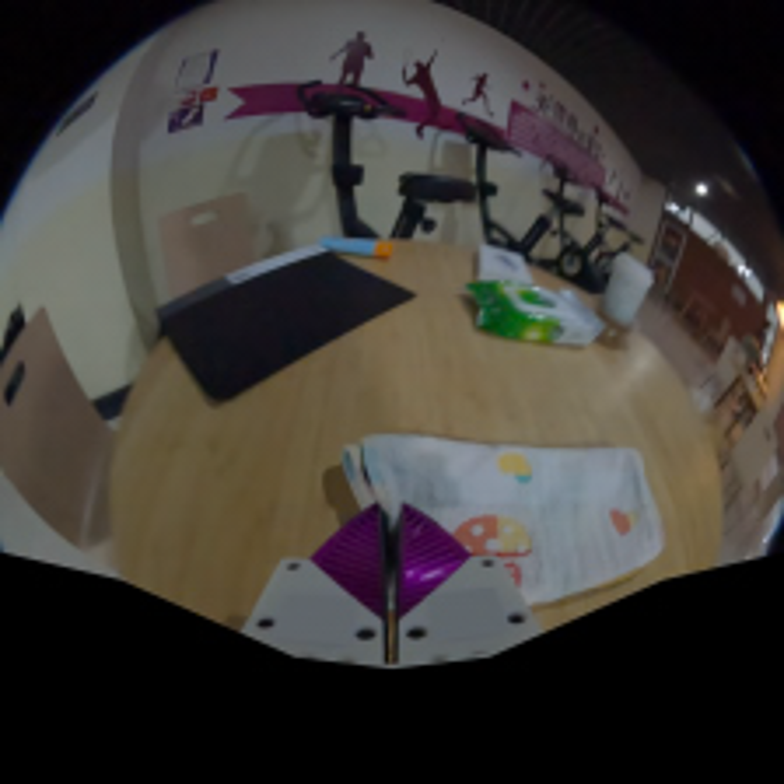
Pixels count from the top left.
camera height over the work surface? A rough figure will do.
About 207 millimetres
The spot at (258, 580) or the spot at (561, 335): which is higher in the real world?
The spot at (561, 335)
